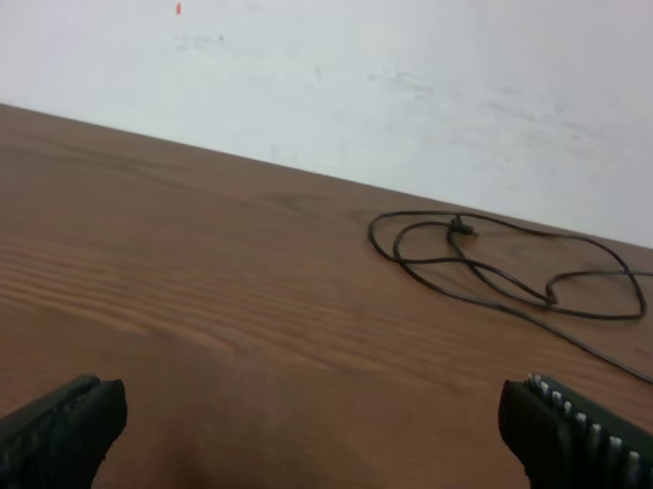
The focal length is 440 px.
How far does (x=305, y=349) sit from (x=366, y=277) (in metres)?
0.123

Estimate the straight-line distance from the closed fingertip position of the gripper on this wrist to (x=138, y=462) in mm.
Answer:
193

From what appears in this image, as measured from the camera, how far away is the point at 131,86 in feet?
1.864

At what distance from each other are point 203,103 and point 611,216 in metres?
0.586

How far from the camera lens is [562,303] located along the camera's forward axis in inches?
18.65

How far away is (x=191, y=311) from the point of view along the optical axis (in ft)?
1.121

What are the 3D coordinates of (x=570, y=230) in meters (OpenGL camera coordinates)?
(0.352, 0.021, -0.644)

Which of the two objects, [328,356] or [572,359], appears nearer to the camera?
[328,356]

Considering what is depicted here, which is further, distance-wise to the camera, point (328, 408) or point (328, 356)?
point (328, 356)

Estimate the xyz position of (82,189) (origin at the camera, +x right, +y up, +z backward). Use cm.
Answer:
(-25.5, 5.8, -45.4)

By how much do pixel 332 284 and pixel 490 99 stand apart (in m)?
0.332

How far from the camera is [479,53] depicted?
1.752 feet

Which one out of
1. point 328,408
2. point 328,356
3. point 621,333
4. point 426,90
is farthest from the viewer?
point 426,90

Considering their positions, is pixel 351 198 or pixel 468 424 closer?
pixel 468 424

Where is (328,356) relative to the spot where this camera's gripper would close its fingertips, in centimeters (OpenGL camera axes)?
(0.5, -5.1, -24.0)

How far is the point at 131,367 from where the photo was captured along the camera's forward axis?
11.27 inches

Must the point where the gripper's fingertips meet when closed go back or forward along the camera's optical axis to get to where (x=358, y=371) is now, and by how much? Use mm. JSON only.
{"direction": "forward", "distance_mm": 234}

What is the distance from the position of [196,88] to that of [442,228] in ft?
1.192

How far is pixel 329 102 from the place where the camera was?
1.868 feet

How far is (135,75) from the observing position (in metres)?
0.561

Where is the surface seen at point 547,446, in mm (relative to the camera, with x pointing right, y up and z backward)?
(44, -41, -89)

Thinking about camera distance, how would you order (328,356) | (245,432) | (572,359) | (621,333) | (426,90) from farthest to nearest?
(426,90)
(621,333)
(572,359)
(328,356)
(245,432)

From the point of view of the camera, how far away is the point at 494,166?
1.972ft

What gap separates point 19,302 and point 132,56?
37.0cm

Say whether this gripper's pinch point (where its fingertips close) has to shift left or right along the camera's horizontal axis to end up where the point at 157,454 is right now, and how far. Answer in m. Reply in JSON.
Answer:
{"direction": "left", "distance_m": 0.092}

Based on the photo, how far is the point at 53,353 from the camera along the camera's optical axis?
282mm

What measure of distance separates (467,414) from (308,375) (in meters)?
0.118
